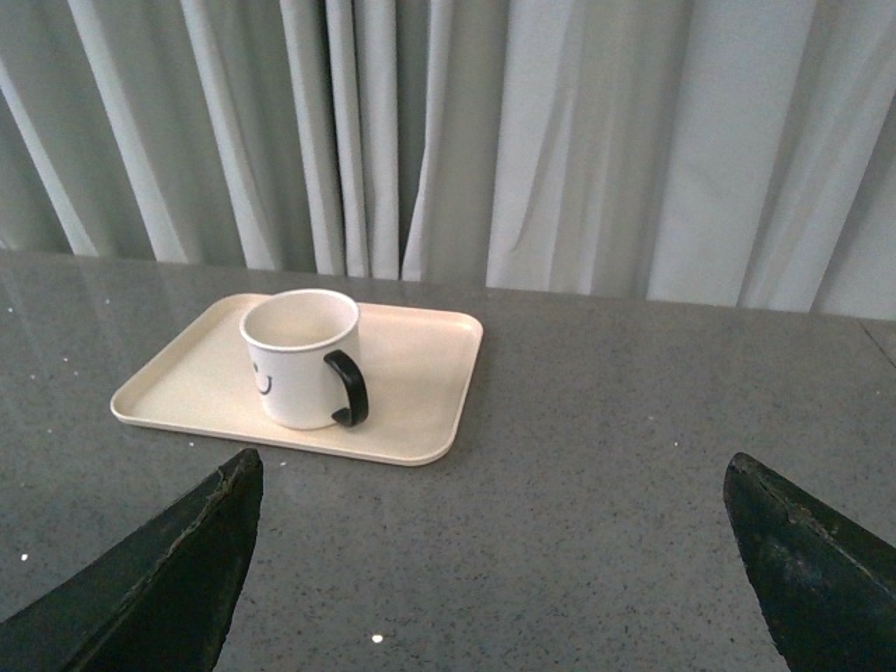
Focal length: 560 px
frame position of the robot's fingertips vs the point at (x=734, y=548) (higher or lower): Higher
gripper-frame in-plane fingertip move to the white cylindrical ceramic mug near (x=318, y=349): Left 10.7cm, down 14.6cm
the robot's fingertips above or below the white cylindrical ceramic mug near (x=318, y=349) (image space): Below
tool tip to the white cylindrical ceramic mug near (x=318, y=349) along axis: 28.7cm
